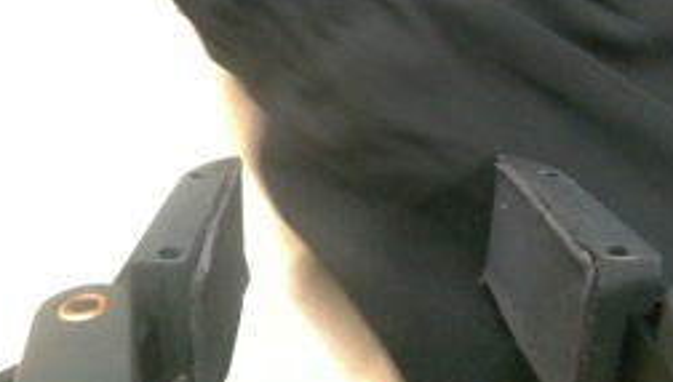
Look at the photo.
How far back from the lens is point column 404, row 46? 159 millimetres
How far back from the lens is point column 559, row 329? 81 millimetres
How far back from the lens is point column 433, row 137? 140 millimetres
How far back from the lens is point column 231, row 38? 159 millimetres
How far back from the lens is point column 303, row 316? 139 millimetres
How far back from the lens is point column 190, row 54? 180 millimetres
